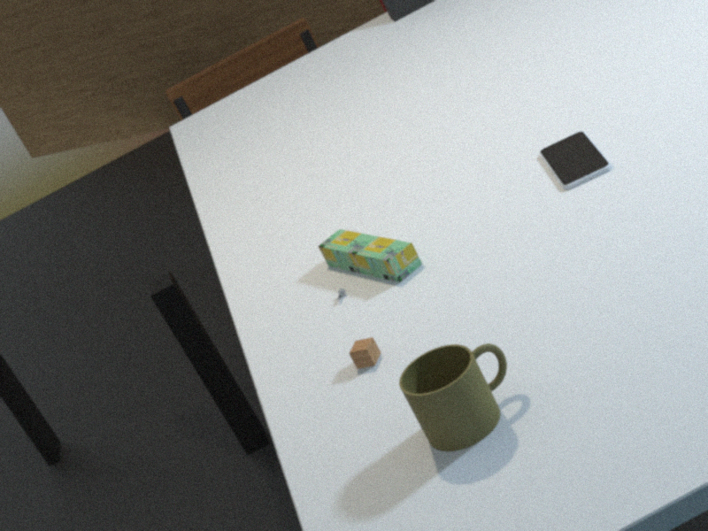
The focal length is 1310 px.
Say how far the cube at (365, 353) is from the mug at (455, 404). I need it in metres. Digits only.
0.3
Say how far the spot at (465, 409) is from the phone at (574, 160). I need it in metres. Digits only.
0.6
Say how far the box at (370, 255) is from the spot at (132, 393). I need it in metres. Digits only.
2.3
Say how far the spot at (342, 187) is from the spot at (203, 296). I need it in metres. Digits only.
2.2
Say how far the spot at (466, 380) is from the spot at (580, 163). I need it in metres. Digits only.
0.6
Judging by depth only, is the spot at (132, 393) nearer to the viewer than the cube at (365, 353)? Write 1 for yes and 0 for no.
0
